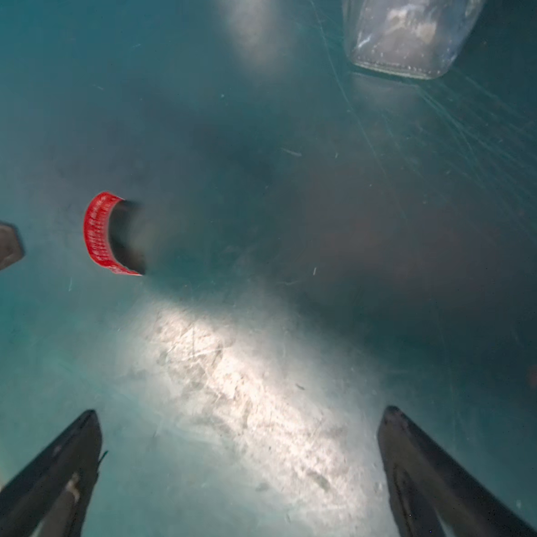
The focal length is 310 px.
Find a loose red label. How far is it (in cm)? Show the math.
Position in the image: (104, 233)
Opposite edges: (98, 195), (115, 272)
Span in pixels = √((115 - 98)² + (272 - 195)²) = 79 px
Actual span ≈ 5.1 cm
Depth = focal length · actual span / span in pixels = 310 · 5.1 / 79 = 20.0 cm
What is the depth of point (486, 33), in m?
0.147
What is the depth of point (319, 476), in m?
0.160
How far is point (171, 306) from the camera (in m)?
0.199
